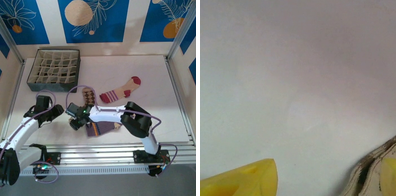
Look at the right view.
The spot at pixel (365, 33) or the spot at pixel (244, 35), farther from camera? the spot at pixel (365, 33)
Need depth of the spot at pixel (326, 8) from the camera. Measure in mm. 152 mm
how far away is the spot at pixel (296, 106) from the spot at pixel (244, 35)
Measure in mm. 56 mm
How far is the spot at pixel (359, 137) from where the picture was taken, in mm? 173 mm
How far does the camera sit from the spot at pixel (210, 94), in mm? 134 mm
